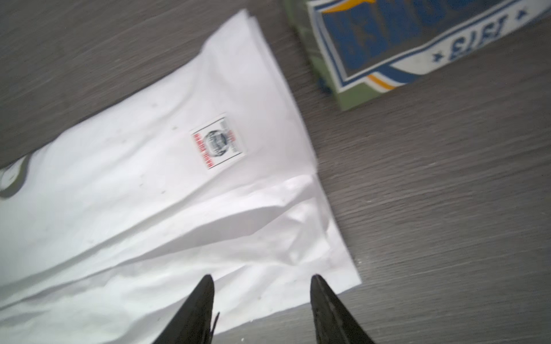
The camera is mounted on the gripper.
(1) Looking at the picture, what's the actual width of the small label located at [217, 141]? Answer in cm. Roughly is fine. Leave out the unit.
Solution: 4
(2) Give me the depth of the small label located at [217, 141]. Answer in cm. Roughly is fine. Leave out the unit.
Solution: 18
